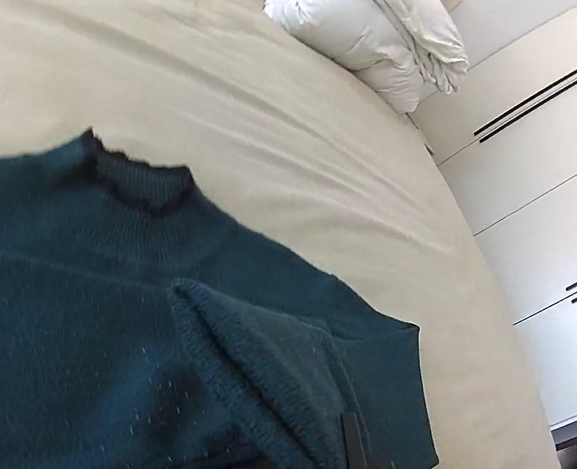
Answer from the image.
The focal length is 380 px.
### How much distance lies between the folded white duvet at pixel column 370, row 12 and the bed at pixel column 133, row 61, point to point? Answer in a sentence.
The distance is about 81.0 cm.

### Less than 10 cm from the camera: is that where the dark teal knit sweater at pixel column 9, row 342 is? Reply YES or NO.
NO

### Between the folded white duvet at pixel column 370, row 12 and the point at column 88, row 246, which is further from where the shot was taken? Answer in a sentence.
The folded white duvet at pixel column 370, row 12 is more distant.

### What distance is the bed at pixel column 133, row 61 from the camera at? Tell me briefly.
Approximately 39.3 cm.

